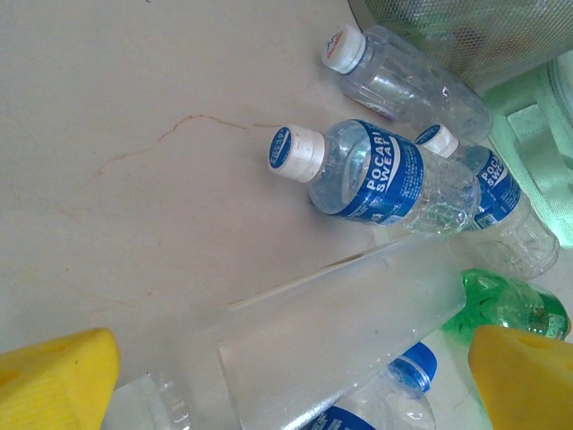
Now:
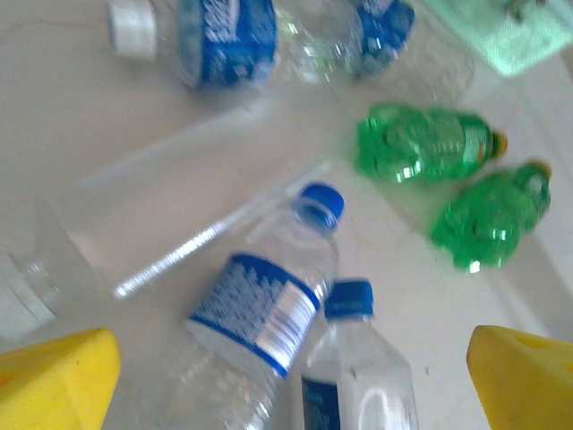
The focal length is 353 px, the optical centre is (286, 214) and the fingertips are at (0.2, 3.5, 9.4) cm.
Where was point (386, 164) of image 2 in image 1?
[470, 331]
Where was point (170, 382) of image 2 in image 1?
out of view
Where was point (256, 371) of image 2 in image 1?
out of view
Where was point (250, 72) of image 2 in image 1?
[383, 219]
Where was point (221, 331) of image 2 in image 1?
out of view
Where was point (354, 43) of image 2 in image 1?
[473, 209]
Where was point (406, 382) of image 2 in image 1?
out of view
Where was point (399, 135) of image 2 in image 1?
[496, 311]
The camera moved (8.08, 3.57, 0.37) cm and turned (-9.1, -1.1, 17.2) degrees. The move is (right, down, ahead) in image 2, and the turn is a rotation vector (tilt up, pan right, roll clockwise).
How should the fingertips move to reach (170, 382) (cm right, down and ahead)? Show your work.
Same point in image 1: out of view, so can't triangulate
Estimated depth ≈ 17.8 cm
Right of the camera = (x - centre x) · depth / focal length = (170 - 286) · 17.8 / 353 = -5.8 cm
Down from the camera = (y - centre y) · depth / focal length = (382 - 214) · 17.8 / 353 = 8.5 cm
Offset = (right, down, depth) - fingertips = (-5.8, 8.5, 17.8) - (0.2, 3.5, 9.4) = (-6.0, 5.0, 8.4) cm
Between the fingers? no
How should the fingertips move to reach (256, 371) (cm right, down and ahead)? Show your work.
Same point in image 1: out of view, so can't triangulate
Estimated depth ≈ 15.8 cm
Right of the camera = (x - centre x) · depth / focal length = (256 - 286) · 15.8 / 353 = -1.3 cm
Down from the camera = (y - centre y) · depth / focal length = (371 - 214) · 15.8 / 353 = 7.0 cm
Offset = (right, down, depth) - fingertips = (-1.3, 7.0, 15.8) - (0.2, 3.5, 9.4) = (-1.5, 3.5, 6.4) cm
Between the fingers? no
